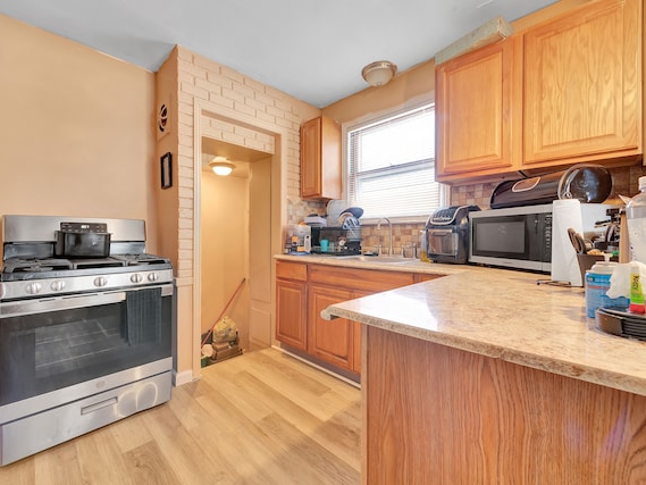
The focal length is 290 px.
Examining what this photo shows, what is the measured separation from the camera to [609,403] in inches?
21.1

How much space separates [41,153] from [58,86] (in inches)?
19.7

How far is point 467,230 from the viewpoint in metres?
1.94

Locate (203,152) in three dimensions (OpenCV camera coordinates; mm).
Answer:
(-1134, -849, 2729)

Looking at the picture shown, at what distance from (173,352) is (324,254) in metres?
1.45

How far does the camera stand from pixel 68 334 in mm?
1511

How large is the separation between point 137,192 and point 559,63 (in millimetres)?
2952

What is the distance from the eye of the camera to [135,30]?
77.4 inches

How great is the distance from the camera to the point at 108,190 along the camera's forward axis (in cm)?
222

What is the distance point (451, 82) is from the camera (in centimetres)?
205

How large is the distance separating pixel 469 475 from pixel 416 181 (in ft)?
7.49

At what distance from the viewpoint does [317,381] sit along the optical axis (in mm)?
2251

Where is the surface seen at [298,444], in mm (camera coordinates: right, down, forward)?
(-137, 1073, 1561)

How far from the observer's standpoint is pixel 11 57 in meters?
1.82

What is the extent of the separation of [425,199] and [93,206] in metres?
2.65

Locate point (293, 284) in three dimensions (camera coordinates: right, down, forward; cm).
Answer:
(-27, 37, 260)

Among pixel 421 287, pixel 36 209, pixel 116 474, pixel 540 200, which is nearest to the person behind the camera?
pixel 421 287

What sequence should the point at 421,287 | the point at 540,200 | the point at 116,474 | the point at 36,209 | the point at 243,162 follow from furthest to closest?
1. the point at 243,162
2. the point at 36,209
3. the point at 540,200
4. the point at 116,474
5. the point at 421,287

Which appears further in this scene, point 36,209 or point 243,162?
point 243,162

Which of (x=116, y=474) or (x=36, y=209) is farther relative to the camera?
(x=36, y=209)

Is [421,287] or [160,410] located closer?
[421,287]

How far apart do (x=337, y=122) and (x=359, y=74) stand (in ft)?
1.88

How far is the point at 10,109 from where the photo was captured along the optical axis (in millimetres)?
1817
